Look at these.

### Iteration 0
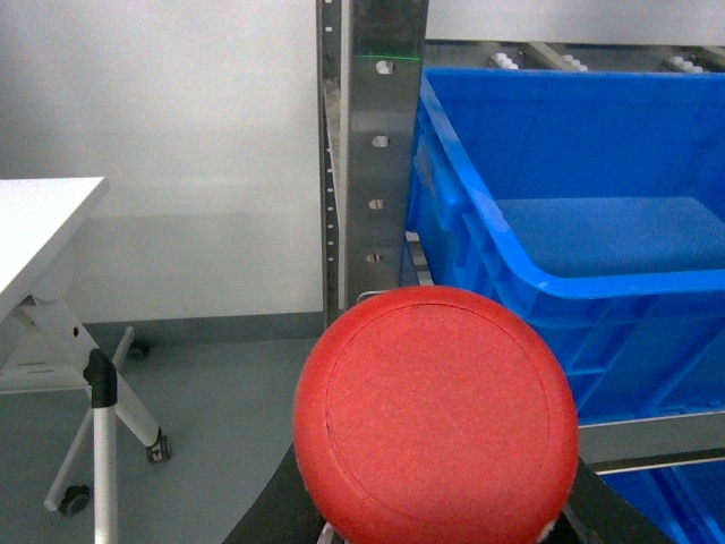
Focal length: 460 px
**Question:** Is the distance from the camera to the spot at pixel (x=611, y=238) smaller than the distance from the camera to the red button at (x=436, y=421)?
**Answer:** no


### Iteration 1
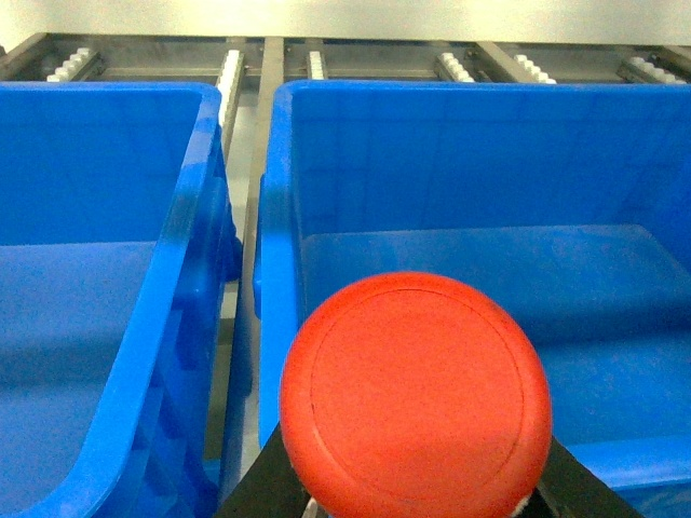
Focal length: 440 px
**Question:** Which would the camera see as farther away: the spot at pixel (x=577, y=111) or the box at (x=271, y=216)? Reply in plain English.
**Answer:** Out of the spot at pixel (x=577, y=111) and the box at (x=271, y=216), the one further from the camera is the spot at pixel (x=577, y=111).

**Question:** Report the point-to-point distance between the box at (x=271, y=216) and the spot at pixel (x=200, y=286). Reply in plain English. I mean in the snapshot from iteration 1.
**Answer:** Between the box at (x=271, y=216) and the spot at pixel (x=200, y=286), the distance is 5.3 centimetres.

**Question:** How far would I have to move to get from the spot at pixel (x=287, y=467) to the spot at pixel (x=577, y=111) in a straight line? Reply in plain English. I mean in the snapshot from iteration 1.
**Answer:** Measured point to point, the spot at pixel (x=287, y=467) and the spot at pixel (x=577, y=111) are 42.4 centimetres apart.

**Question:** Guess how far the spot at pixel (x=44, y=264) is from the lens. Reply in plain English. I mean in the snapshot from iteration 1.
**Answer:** The picture puts the spot at pixel (x=44, y=264) at a depth of 40.8 centimetres.

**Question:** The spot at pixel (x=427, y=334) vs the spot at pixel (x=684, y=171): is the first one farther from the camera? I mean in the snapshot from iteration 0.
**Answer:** no

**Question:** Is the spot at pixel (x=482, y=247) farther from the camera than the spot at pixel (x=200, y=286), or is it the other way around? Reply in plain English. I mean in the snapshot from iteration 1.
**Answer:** Of the spot at pixel (x=482, y=247) and the spot at pixel (x=200, y=286), the camera is farther from the spot at pixel (x=482, y=247).

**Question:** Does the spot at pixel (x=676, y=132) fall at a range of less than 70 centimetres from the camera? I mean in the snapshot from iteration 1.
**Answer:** yes

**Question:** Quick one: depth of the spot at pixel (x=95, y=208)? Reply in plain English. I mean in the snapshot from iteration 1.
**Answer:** The distance between the camera and the spot at pixel (x=95, y=208) comes out to 40.0 centimetres.

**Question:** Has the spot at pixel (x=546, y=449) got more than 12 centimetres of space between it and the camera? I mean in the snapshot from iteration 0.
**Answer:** no

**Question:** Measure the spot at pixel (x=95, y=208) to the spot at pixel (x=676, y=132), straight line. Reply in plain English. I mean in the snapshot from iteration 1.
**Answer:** The direct distance between the spot at pixel (x=95, y=208) and the spot at pixel (x=676, y=132) works out to 55.8 centimetres.

